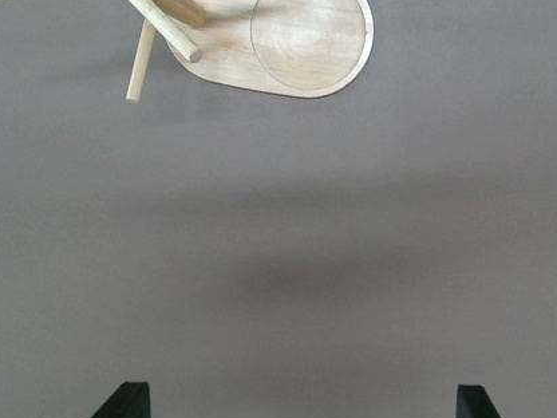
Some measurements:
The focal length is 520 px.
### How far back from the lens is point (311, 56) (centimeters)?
53.9 cm

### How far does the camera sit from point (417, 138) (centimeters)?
55.6 cm

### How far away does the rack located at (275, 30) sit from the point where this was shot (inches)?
21.1 in

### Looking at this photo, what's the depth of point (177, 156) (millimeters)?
581 mm

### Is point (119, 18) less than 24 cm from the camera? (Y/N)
N

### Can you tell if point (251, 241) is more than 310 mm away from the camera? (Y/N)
Y

